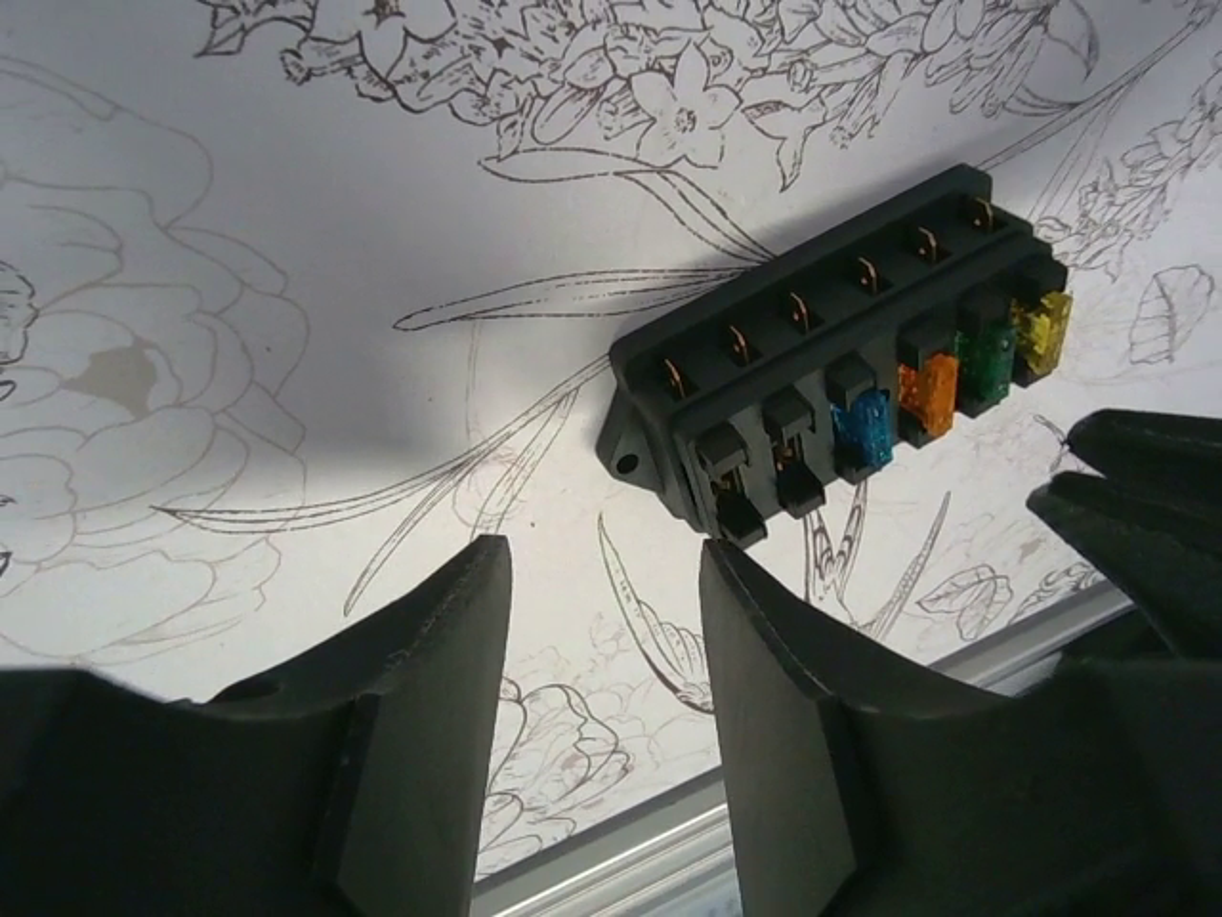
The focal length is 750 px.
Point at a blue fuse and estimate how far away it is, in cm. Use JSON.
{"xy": [863, 428], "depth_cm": 15.5}
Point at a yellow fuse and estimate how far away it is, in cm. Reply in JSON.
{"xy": [1041, 325], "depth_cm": 15.8}
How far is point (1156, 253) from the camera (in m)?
0.22
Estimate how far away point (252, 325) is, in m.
0.13
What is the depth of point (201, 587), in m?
0.15
